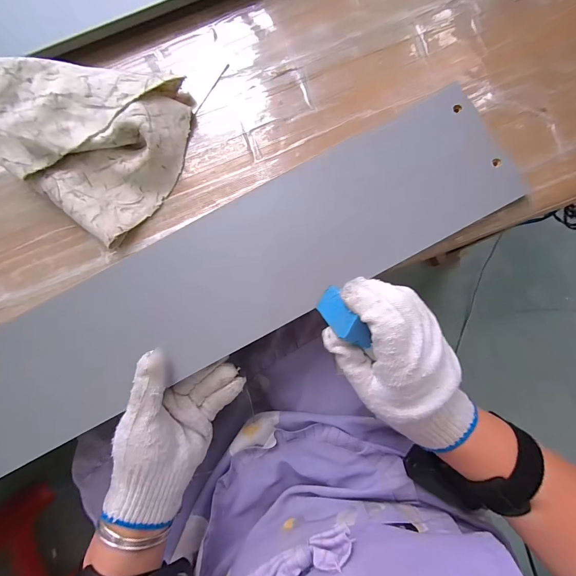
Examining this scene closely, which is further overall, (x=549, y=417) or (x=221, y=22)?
(x=549, y=417)

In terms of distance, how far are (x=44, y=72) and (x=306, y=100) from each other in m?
0.268

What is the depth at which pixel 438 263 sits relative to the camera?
1043 millimetres

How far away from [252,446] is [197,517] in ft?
0.280

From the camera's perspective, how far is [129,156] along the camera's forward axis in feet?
0.992

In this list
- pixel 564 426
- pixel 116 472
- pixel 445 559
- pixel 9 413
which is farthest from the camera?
pixel 564 426

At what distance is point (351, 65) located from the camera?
12.44 inches

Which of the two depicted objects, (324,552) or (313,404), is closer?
(324,552)

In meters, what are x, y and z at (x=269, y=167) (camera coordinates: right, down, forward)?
(-0.019, -0.123, 0.308)

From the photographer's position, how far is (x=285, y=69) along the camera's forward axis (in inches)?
12.54

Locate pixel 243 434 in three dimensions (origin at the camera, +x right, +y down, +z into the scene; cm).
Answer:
(-5.2, 16.5, 35.8)

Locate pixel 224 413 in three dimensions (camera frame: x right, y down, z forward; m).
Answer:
(-0.086, 0.168, 0.422)

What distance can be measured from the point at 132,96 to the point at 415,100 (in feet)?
0.908

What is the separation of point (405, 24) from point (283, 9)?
132 mm

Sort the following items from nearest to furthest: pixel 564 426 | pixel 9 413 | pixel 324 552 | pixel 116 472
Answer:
pixel 324 552 → pixel 116 472 → pixel 9 413 → pixel 564 426

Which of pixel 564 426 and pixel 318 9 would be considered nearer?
pixel 318 9

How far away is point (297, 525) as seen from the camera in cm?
30.9

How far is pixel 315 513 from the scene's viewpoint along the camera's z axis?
1.025 ft

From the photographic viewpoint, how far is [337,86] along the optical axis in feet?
1.031

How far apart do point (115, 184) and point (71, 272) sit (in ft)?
0.330

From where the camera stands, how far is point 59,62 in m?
0.303

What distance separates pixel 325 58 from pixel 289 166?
0.421 ft

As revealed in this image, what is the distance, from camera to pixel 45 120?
0.286 meters
